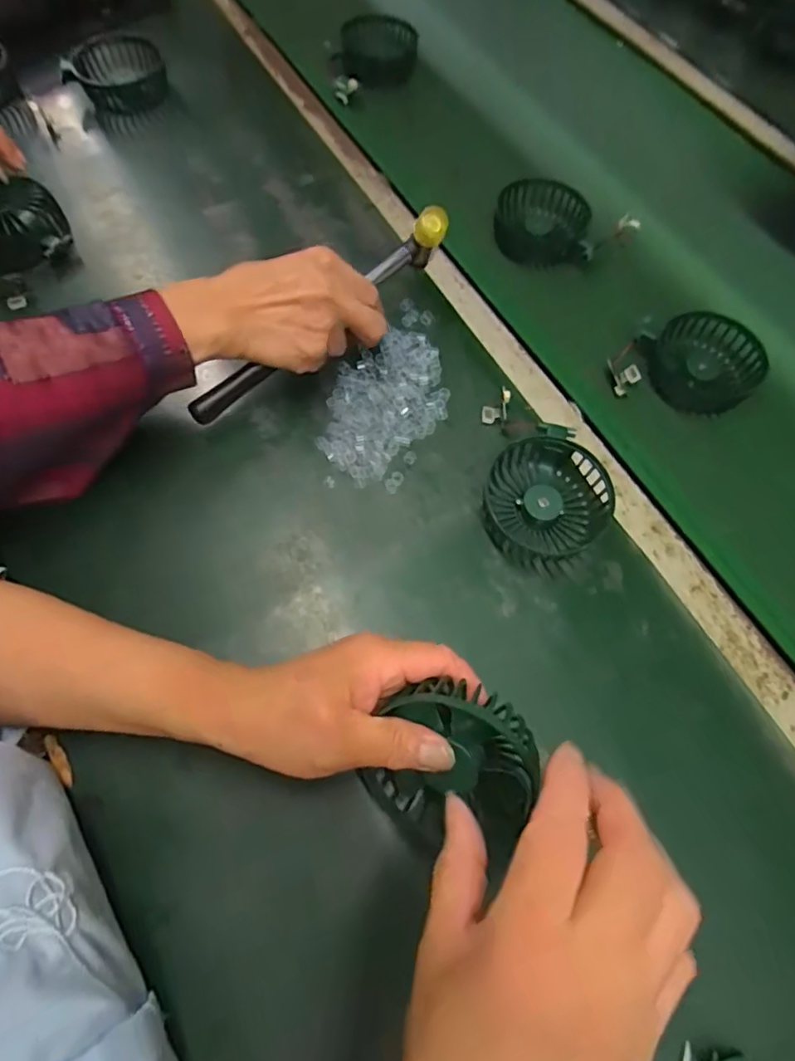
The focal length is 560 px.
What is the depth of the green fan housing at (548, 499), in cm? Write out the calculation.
Edges: (591, 453), (496, 549)
Actual size ~ 9.7 cm
Size in pixels = sqrt((591 - 496)**2 + (549 - 453)**2) = 135 px
Distance = focal length * actual size / size in pixels = 560 * 9.7 / 135 = 40.2 cm
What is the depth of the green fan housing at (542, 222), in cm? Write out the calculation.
Edges: (493, 221), (591, 221)
Actual size ~ 9.4 cm
Size in pixels = 591 - 493 = 98 px
Distance = focal length * actual size / size in pixels = 560 * 9.4 / 98 = 53.7 cm
